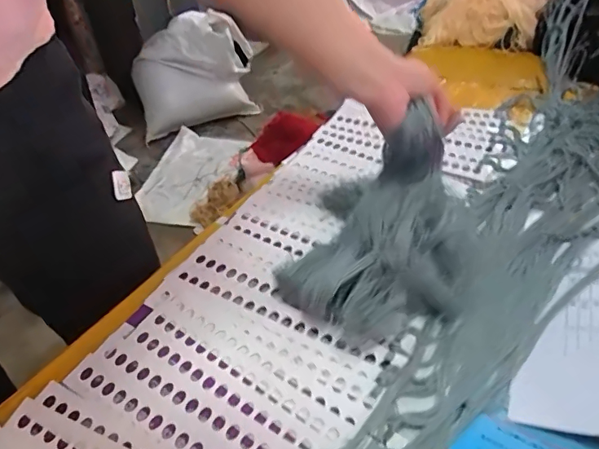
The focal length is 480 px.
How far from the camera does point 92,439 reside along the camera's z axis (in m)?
0.336

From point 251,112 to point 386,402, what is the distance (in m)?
1.882

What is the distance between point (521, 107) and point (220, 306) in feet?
1.868

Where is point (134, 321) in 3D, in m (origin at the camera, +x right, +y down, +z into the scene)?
(-0.152, 0.090, 0.434)

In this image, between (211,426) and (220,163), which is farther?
(220,163)

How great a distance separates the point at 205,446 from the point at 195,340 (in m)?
0.101

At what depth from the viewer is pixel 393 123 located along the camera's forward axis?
439mm

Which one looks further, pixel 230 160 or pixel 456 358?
pixel 230 160

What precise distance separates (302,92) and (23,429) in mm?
2135

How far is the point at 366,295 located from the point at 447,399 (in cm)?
10.7

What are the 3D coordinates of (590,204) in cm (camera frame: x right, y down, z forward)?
(32.0, -2.1, 53.9)

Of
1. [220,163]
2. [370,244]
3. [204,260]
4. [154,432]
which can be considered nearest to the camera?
[154,432]

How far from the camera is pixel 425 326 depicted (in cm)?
41.4

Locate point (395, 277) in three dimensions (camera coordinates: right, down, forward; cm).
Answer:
(8.2, 4.6, 40.9)

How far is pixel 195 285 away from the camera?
1.507 feet

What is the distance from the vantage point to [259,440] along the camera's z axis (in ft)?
1.094

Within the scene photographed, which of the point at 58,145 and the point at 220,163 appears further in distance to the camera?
the point at 220,163

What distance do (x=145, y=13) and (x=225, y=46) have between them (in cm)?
32.9

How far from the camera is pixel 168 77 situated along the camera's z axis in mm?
2002

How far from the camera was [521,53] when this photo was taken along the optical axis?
891mm

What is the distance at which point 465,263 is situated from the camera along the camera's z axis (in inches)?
15.80

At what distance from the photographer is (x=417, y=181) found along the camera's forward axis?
44.7cm

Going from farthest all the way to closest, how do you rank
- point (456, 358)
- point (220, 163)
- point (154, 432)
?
point (220, 163)
point (456, 358)
point (154, 432)
